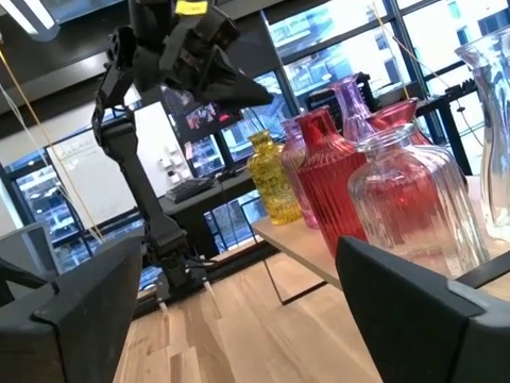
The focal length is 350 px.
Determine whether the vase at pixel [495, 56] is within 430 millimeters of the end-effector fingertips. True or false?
True

